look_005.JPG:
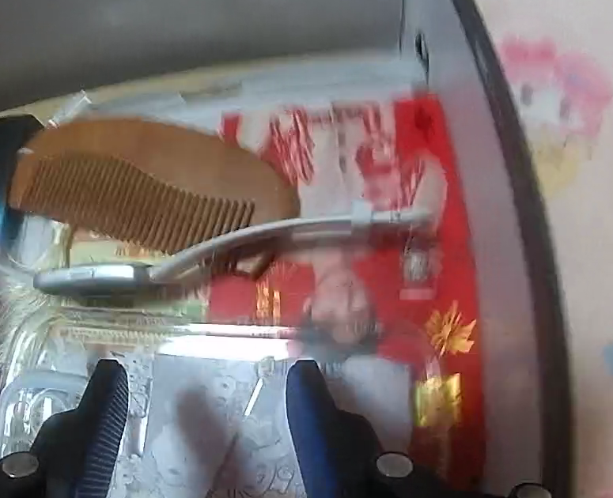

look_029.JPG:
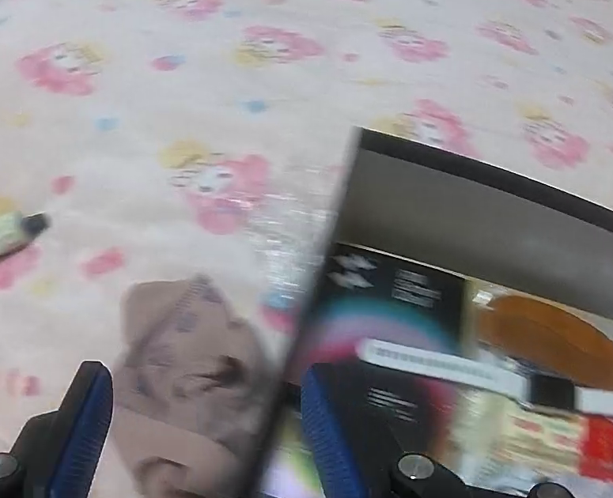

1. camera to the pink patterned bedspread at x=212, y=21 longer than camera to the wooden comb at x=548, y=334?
Yep
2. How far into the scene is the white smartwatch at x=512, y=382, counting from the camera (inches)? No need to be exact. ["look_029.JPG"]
Roughly 11 in
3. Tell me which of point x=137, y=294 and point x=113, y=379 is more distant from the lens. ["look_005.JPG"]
Point x=137, y=294
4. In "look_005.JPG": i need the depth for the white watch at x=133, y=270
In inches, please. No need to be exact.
Roughly 6 in
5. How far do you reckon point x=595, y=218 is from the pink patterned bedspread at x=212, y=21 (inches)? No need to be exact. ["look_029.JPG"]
Roughly 18 in
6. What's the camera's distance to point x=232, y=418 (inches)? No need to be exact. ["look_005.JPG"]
Roughly 6 in
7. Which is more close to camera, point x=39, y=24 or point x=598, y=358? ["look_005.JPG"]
Point x=598, y=358
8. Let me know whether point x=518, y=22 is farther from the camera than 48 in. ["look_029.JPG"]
Nope
